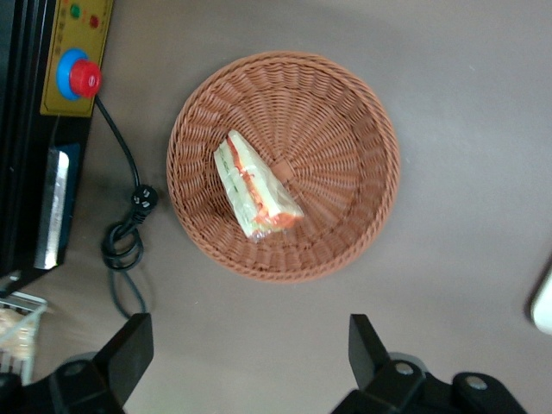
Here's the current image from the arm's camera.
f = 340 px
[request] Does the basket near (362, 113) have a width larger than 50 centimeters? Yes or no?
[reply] No
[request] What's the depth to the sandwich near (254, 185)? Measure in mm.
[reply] ~381 millimeters
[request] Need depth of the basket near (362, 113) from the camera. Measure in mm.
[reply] ~415 millimeters
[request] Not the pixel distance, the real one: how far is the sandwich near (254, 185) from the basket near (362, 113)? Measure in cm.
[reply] ~16.4 centimeters
